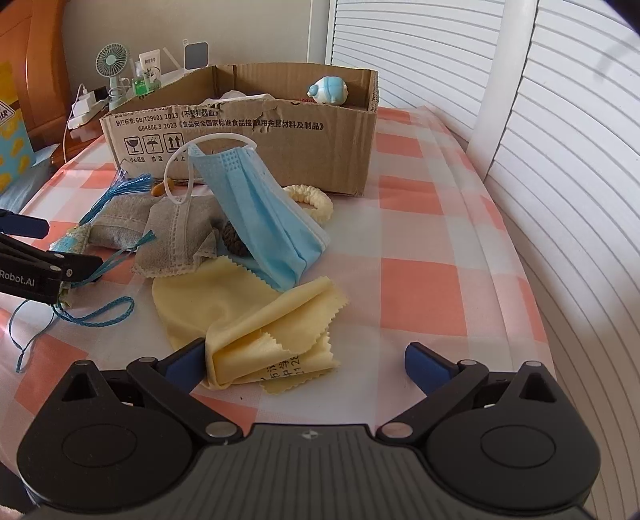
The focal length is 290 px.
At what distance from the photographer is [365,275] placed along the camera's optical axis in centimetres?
18.9

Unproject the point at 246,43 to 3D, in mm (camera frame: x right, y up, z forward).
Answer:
(-208, 767, 755)

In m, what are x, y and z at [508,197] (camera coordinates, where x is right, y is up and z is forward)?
(0.254, 0.098, 0.310)

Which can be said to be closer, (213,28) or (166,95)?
(166,95)

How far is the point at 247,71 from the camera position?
1.217 feet

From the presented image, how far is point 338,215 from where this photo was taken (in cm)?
22.8

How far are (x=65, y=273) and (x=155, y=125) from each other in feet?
0.480

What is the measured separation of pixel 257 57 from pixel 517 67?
87.2 cm

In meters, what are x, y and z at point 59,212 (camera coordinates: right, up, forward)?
(-0.274, 0.068, 0.236)

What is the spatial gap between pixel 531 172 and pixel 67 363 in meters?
0.464

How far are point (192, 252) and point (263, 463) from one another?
0.147 meters

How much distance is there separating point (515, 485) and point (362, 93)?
459 millimetres

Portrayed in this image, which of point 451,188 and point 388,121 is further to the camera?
point 388,121

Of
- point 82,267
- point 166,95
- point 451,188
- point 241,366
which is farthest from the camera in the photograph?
point 166,95

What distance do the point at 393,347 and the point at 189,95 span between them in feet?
1.323

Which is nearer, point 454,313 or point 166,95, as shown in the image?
point 454,313

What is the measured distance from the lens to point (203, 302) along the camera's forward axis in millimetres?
163

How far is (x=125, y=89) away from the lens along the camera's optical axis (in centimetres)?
61.5

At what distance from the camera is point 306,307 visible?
133 millimetres

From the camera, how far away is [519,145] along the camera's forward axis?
268mm

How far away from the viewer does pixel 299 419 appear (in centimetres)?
12.9

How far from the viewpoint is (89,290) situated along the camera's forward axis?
172 mm

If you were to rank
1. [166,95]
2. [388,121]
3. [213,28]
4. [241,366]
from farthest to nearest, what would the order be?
1. [213,28]
2. [388,121]
3. [166,95]
4. [241,366]
